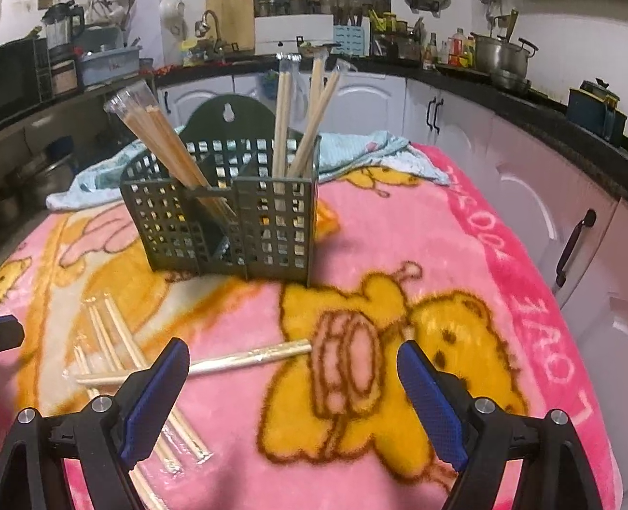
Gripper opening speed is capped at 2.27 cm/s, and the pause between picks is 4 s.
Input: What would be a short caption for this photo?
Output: Gripper facing chopsticks in a kitchen
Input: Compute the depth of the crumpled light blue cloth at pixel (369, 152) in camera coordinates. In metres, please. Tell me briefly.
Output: 0.517 m from the camera.
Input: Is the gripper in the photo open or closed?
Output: Open
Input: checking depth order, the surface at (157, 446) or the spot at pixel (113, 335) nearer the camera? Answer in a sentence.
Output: The surface at (157, 446) sits closer.
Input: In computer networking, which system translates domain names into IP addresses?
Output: DNS (Domain Name System)
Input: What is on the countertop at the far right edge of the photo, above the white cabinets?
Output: It is a dark cooking pot with a lid.
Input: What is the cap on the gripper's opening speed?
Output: The gripper's opening speed is capped at 2.27 cm/s.
